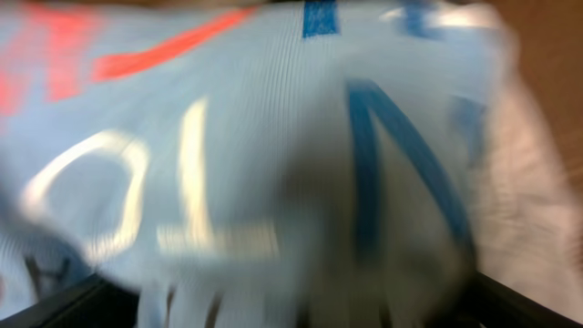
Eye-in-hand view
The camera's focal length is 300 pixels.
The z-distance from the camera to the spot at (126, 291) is 8.2 cm.
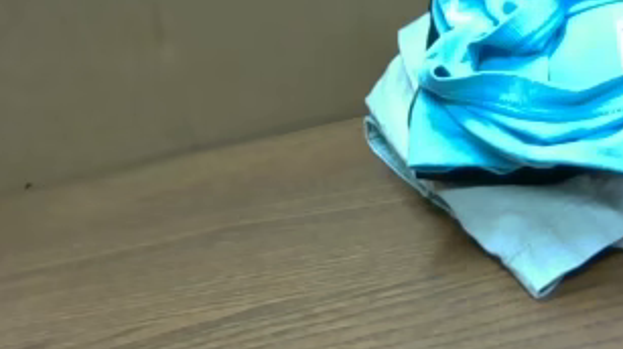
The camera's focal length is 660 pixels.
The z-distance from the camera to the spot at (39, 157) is 64.9 cm.
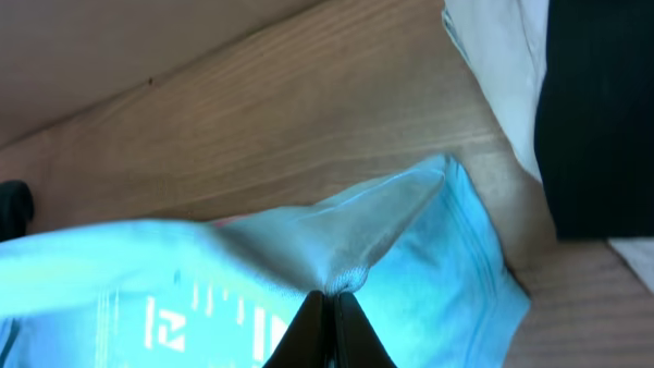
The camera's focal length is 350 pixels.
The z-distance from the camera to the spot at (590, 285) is 22.4 cm.
